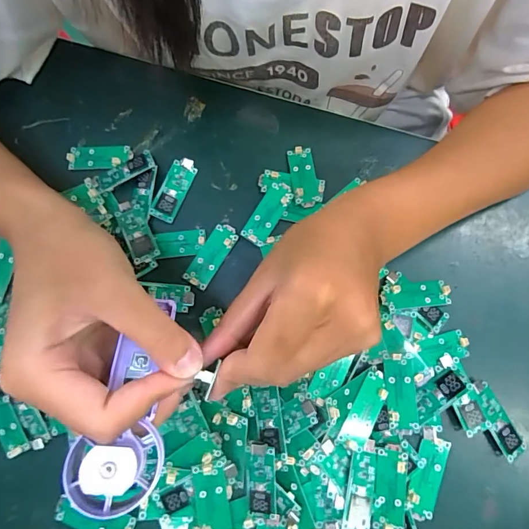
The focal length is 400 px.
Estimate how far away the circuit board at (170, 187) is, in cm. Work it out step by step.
Edges: (189, 159), (158, 220)
Real span: about 5.3 cm
Apparent span = sqrt((189 - 158)^2 + (220 - 159)^2) = 68 px
Depth = focal length * real span / apparent span = 400 * 5.3 / 68 = 31.2 cm
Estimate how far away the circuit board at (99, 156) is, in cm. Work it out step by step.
Edges: (66, 158), (132, 157)
Real span: about 5.3 cm
Apparent span = sqrt((132 - 66)^2 + (158 - 157)^2) = 66 px
Depth = focal length * real span / apparent span = 400 * 5.3 / 66 = 32.1 cm
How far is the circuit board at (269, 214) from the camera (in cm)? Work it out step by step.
Edges: (286, 184), (250, 242)
Real span: about 5.2 cm
Apparent span = sqrt((286 - 250)^2 + (242 - 184)^2) = 68 px
Depth = focal length * real span / apparent span = 400 * 5.2 / 68 = 30.6 cm
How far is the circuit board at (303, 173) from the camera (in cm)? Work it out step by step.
Edges: (299, 146), (311, 208)
Real span: about 4.9 cm
Apparent span = sqrt((311 - 299)^2 + (208 - 146)^2) = 63 px
Depth = focal length * real span / apparent span = 400 * 4.9 / 63 = 31.1 cm
